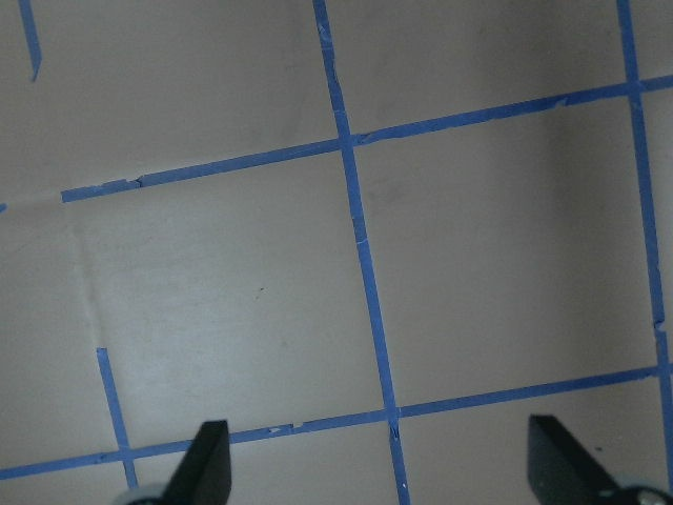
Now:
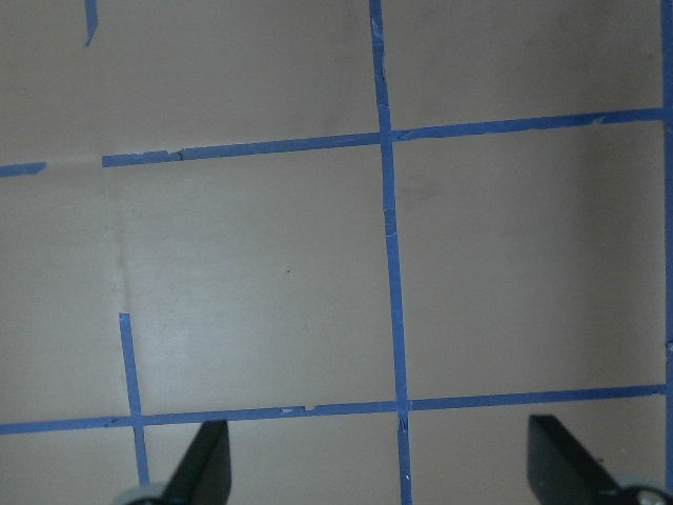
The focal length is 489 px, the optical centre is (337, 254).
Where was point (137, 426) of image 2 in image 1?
[126, 460]
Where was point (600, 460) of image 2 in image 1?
[599, 450]
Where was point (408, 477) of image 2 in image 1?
[405, 485]
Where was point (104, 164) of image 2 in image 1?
[64, 199]
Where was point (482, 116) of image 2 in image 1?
[441, 111]
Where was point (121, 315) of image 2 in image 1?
[98, 349]
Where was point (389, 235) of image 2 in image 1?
[360, 241]
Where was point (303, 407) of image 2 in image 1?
[291, 425]
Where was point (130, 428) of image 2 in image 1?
[120, 463]
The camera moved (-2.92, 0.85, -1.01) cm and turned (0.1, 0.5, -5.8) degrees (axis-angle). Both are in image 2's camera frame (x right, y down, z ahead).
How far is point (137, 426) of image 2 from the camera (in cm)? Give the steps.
Match in image 1: (126, 460)
Lens distortion: small
With the camera's turn undone = (126, 460) rotated by (-0.1, -0.5, 5.8) degrees = (101, 439)
Shift in x = 101 - 137 = -36 px
Pixels from centre = 101 - 337 = -236 px
Depth = (focal length * move right - pixels from centre * move ahead) / shift = (489 * (-2.92) - (-236) * (-1.01)) / (-36) = (-1427.88 - 238.36) / (-36) = -1666.24 / (-36) = 46.3 cm
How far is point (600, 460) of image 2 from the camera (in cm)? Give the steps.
Match in image 1: (599, 450)
Lens distortion: small
With the camera's turn undone = (599, 450) rotated by (-0.1, -0.5, 5.8) degrees = (573, 475)
Shift in x = 573 - 600 = -27 px
Pixels from centre = 573 - 337 = 236 px
Depth = (focal length * move right - pixels from centre * move ahead) / shift = (489 * (-2.92) - 236 * (-1.01)) / (-27) = (-1427.88 - (-238.36)) / (-27) = -1189.52 / (-27) = 44.1 cm
